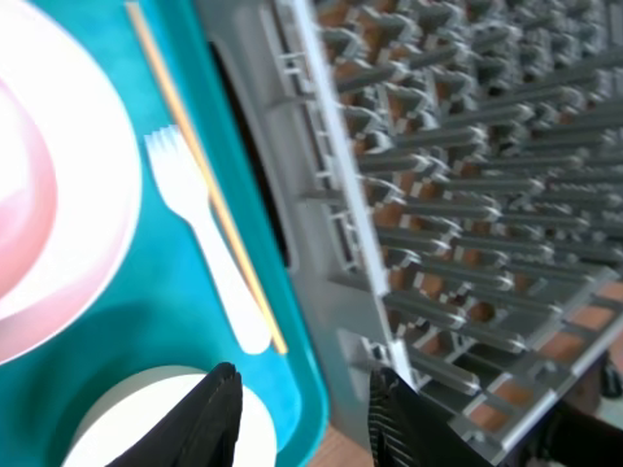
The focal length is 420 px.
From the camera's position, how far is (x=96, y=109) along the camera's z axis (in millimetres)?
219

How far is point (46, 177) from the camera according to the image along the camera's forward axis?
217mm

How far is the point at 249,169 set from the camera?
0.890 feet

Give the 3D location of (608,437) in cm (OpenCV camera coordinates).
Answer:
(29.4, 20.3, 41.7)

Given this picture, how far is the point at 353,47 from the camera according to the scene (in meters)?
0.284

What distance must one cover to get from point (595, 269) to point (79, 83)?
50.0 cm

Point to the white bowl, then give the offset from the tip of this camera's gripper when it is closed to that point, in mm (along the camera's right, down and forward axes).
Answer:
[138,422], offset (-87, 63, 119)

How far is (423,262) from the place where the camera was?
1.164ft

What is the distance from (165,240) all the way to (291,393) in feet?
0.496

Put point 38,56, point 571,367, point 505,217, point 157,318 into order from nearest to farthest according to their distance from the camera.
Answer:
point 38,56
point 157,318
point 571,367
point 505,217

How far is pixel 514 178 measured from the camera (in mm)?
316

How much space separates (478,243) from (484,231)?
4.3cm

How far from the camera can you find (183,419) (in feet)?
0.217

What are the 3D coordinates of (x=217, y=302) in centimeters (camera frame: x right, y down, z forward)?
(-6.3, 4.6, 27.9)

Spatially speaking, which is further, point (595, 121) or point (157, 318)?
point (595, 121)

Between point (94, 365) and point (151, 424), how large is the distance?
0.056m

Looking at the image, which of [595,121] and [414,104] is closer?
[414,104]

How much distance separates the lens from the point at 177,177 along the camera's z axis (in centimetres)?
25.2

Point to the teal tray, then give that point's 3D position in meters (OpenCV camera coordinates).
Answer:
(138, 318), at (-0.105, 0.052, 0.254)
